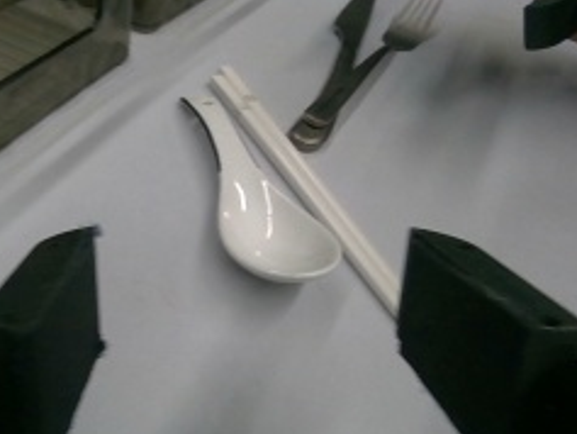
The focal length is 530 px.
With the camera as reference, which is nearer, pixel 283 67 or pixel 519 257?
pixel 519 257

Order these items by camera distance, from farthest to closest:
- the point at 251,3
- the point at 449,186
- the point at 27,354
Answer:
the point at 251,3
the point at 449,186
the point at 27,354

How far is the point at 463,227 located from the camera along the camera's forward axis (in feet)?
0.84

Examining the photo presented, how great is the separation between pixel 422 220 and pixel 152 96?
0.15 meters

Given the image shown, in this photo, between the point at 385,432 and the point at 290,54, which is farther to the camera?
the point at 290,54

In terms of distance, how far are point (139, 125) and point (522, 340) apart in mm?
213

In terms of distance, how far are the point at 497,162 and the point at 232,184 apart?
0.501 ft

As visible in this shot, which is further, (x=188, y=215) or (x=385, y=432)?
(x=188, y=215)

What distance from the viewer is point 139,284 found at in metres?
0.19

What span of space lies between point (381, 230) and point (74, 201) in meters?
0.13

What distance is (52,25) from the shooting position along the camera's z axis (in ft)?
0.94

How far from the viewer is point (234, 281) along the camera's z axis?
7.91 inches

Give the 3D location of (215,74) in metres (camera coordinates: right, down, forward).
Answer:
(-0.041, -0.078, 0.291)

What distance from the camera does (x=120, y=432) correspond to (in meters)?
0.15

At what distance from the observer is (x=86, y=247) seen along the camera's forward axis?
8.8 centimetres

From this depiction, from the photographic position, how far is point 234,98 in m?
0.28

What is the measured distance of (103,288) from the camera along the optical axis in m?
0.18

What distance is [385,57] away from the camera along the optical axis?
355mm

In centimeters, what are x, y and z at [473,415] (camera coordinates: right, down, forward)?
(2.7, 3.0, 8.3)

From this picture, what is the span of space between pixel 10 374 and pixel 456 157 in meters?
0.27

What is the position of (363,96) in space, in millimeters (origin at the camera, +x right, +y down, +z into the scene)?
(42, -69, 317)

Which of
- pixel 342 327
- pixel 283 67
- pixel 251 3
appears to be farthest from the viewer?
pixel 251 3

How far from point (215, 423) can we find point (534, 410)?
0.358ft
